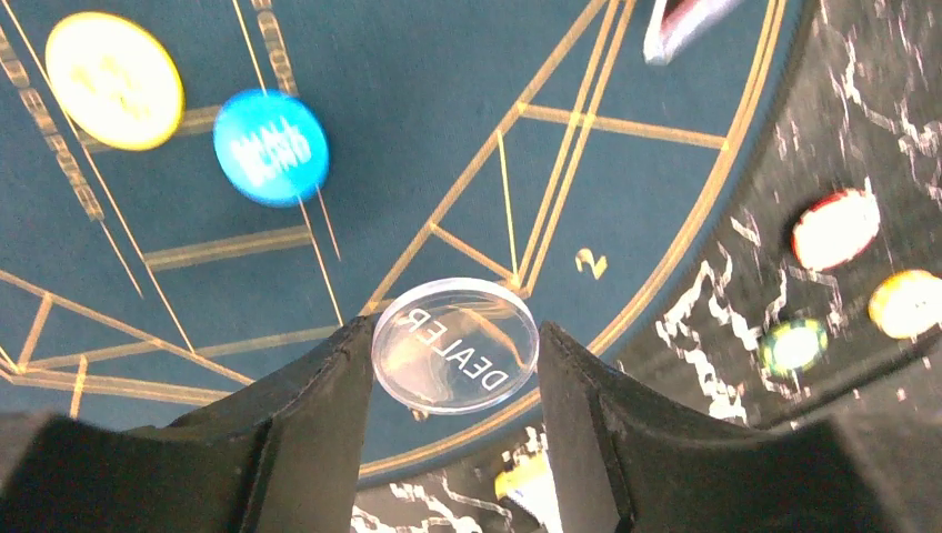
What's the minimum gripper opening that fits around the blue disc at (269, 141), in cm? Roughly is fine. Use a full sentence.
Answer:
The real width of the blue disc at (269, 141) is roughly 5 centimeters.
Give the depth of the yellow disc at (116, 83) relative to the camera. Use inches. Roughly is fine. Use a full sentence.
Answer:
In camera coordinates, the yellow disc at (116, 83) has a depth of 8 inches.
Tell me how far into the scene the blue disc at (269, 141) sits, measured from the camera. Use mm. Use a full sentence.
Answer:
Seen from the camera, the blue disc at (269, 141) lies at a depth of 216 millimeters.
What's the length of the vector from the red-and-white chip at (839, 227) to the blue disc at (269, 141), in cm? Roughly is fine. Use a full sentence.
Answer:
Measured point to point, the red-and-white chip at (839, 227) and the blue disc at (269, 141) are 30 centimeters apart.
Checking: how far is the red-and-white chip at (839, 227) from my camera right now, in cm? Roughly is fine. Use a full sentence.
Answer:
The camera sees the red-and-white chip at (839, 227) at a depth of 26 centimeters.
